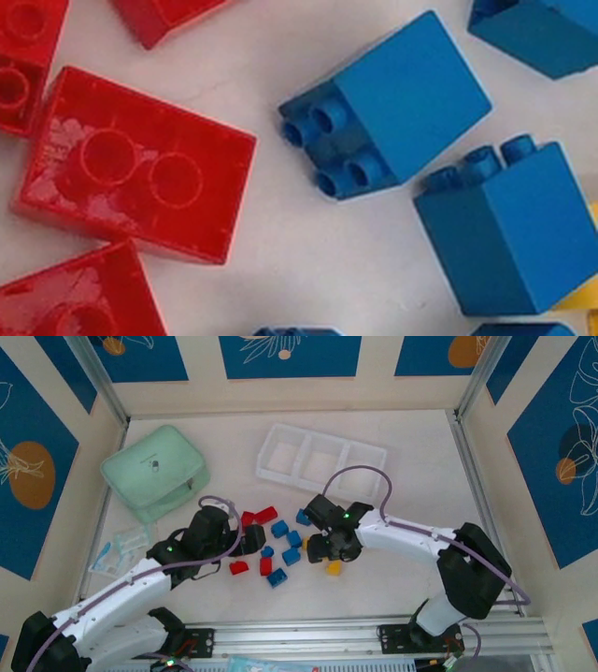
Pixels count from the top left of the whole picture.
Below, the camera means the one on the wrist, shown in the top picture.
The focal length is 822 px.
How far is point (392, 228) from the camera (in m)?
0.235
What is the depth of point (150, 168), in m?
0.184
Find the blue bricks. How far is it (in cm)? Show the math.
Location: (511, 224)
Endpoints: (444, 269), (588, 208)
Span in pixels = sqrt((588 - 444)**2 + (269 - 208)**2) = 156 px
Actual span ~ 4.3 cm
Distance from the camera = focal length * actual span / span in pixels = 822 * 4.3 / 156 = 22.7 cm
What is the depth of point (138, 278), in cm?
17.7
